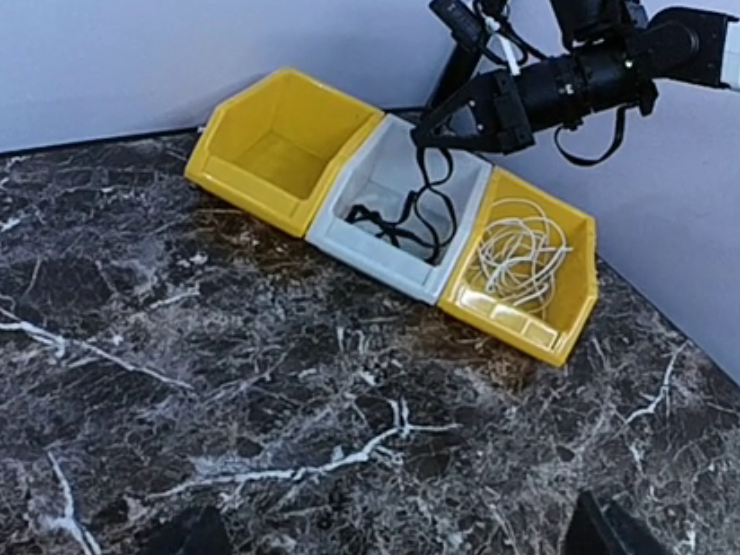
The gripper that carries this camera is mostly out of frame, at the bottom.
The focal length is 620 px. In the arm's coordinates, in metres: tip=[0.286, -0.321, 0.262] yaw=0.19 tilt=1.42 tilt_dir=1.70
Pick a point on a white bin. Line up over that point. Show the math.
White bin: at (406, 273)
Where the gripper would land: below the image
Gap right in the image: about 0.088 m
Gap up in the image: about 0.342 m
Image right, in the arm's axes = (cos(yaw), sin(yaw)) = (cos(0.19), sin(0.19)) = (0.982, 0.189)
Image up, in the arm's axes = (-sin(yaw), cos(yaw)) = (-0.189, 0.982)
Move = gap right * image right + gap up * image up = 0.088 * (0.982, 0.189) + 0.342 * (-0.189, 0.982) = (0.022, 0.352) m
Target = tip + move = (0.286, -0.321) + (0.022, 0.352) = (0.308, 0.031) m
Distance to move = sqrt(0.022^2 + 0.352^2) = 0.353 m
Lined up before moving (within 0.02 m)? 0.353 >= 0.02, so no
